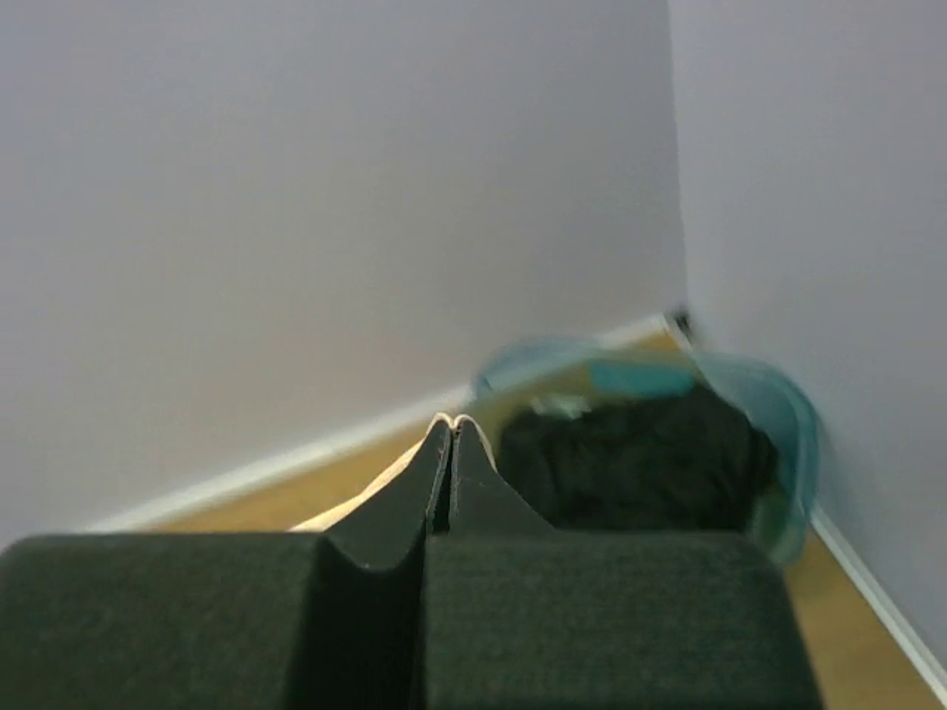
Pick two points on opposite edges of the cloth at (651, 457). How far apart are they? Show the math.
Physical size ≈ 30.5 cm
Endpoints: (497, 457), (777, 457)
Size in pixels = 777 − 497 = 280 px
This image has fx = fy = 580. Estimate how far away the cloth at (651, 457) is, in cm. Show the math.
Distance = focal length × physical size ÷ size in pixels = 580 × 30.5 ÷ 280 = 63.2 cm
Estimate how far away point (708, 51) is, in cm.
51.4
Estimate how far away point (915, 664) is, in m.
0.470
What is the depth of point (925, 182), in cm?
34.1
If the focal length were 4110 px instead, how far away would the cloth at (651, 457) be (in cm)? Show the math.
Distance = focal length × physical size ÷ size in pixels = 4110 × 30.5 ÷ 280 = 447.7 cm
